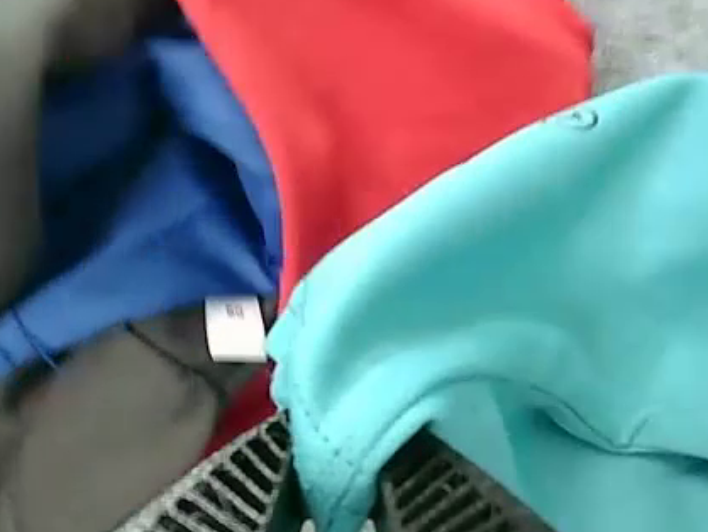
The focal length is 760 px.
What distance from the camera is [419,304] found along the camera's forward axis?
124 millimetres

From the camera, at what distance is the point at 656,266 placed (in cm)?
14.8

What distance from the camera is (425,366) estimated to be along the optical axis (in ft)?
0.402

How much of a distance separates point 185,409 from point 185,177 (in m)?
0.062

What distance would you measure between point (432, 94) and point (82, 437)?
0.440 feet

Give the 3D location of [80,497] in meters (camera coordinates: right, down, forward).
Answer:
(-0.076, 0.064, 0.214)

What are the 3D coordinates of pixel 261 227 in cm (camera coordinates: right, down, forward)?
(-2.4, -1.0, 20.2)

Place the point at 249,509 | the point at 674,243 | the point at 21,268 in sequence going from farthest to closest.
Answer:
the point at 21,268
the point at 674,243
the point at 249,509

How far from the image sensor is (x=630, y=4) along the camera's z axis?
0.824 ft

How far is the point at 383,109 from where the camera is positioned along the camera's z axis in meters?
0.197

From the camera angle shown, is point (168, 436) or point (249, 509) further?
point (168, 436)

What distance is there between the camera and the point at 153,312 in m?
0.205

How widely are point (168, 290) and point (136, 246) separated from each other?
14 mm

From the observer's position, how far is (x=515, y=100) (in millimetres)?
199

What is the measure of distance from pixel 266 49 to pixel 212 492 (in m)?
0.113

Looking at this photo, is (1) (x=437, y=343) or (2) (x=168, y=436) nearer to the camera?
(1) (x=437, y=343)

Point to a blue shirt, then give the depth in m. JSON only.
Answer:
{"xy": [132, 217], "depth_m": 0.205}

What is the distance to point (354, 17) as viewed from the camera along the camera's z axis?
7.68 inches
